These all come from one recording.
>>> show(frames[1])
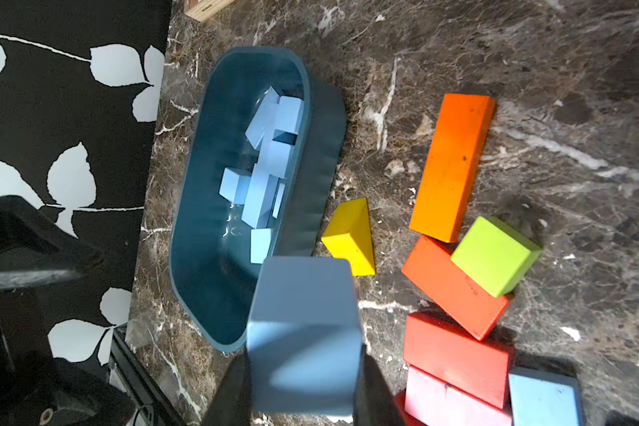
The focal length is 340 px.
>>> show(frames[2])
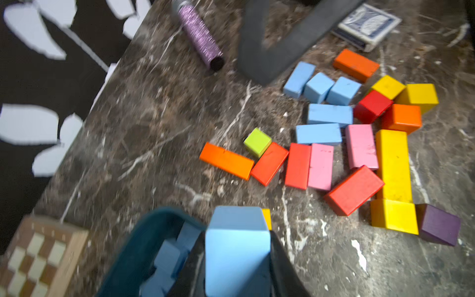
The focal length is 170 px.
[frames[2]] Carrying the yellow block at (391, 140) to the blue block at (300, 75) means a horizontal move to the left in the frame.
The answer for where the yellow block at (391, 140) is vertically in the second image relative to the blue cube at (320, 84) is down.
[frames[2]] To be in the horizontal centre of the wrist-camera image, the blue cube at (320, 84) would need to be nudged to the left.
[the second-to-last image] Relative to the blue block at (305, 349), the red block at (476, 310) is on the right in the image.
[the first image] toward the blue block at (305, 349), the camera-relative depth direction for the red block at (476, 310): closer
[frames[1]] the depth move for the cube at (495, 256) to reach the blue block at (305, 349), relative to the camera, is closer
